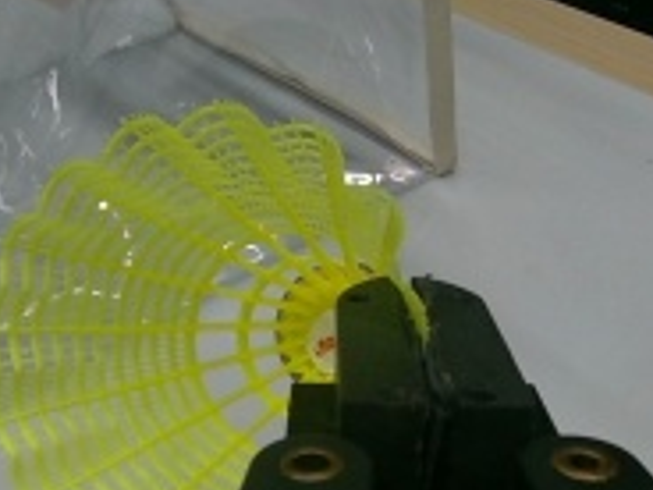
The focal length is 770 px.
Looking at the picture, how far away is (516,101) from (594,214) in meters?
0.091

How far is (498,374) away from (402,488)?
1.7 centimetres

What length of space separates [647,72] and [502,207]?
7.30 inches

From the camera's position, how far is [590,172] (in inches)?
12.88

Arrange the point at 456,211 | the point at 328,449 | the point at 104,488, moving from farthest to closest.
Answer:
the point at 456,211 > the point at 104,488 > the point at 328,449

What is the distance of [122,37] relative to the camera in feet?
1.405

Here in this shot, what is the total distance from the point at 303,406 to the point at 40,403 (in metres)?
0.092

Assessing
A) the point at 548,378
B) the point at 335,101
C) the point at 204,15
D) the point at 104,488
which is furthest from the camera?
the point at 204,15

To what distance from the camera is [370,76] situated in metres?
0.386

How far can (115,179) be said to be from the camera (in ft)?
0.536

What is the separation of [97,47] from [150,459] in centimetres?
30.9

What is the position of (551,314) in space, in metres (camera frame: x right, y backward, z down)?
(0.077, -0.263, 0.024)

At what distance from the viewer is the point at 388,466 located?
7.9 centimetres

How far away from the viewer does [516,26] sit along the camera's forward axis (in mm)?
483

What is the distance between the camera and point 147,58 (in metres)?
0.418

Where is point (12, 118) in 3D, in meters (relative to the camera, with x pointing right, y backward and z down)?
(-0.147, -0.367, -0.059)

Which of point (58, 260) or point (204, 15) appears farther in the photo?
point (204, 15)

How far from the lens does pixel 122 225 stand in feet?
0.551

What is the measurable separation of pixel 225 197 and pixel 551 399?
5.01 inches

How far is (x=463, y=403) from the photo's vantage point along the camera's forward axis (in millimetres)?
79

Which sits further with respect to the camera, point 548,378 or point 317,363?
point 548,378

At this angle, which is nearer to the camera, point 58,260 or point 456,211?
point 58,260

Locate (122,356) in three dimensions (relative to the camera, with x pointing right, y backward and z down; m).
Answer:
(-0.045, -0.168, 0.025)
